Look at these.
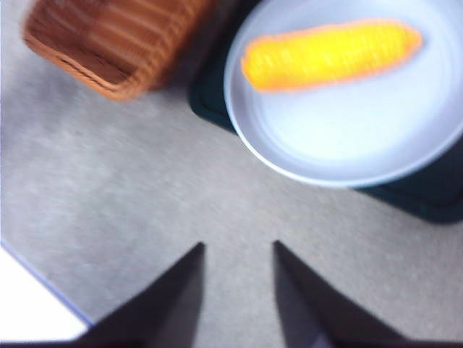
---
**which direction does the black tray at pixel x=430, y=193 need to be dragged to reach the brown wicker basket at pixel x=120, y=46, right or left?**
left

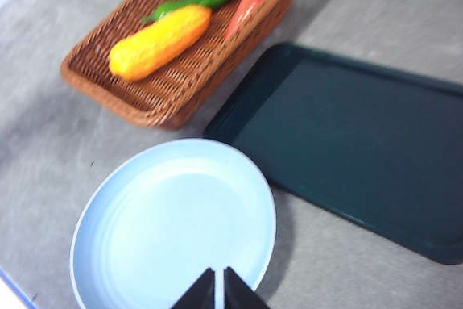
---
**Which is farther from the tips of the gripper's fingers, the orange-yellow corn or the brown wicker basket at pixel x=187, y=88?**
orange-yellow corn

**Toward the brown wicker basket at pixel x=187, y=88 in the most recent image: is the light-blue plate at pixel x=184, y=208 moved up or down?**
up

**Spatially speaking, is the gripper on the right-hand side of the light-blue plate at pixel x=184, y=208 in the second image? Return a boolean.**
true

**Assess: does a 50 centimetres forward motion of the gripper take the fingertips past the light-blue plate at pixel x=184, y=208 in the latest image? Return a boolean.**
true

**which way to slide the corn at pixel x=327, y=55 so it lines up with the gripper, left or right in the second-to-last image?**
left

